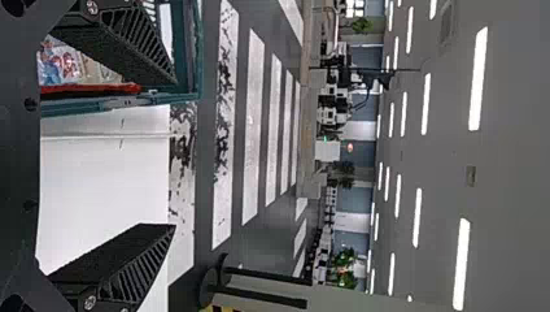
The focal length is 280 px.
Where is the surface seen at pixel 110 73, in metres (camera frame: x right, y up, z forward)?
(-0.218, 0.108, 0.371)

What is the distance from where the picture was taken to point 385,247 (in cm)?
954.3

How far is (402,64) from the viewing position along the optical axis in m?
8.781

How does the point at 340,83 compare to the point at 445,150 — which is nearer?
the point at 445,150

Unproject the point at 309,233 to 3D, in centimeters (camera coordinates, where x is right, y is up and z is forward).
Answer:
(117.8, -270.7, 968.3)

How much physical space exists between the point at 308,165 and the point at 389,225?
400.2 centimetres

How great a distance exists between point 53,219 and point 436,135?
18.835 feet

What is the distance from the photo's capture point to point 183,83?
435 mm

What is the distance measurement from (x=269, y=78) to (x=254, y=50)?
0.659 metres

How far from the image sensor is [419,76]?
21.598 ft

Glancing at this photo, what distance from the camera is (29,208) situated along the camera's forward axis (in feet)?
0.461

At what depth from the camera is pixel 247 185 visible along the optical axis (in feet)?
10.954

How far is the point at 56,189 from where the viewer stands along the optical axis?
389 millimetres

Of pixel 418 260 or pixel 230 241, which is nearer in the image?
pixel 230 241

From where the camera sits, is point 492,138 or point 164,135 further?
point 492,138

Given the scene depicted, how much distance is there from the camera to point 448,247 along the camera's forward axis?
4181mm

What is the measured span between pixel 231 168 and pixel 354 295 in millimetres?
1771

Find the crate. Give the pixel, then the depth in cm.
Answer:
(195, 52), 42.3 cm
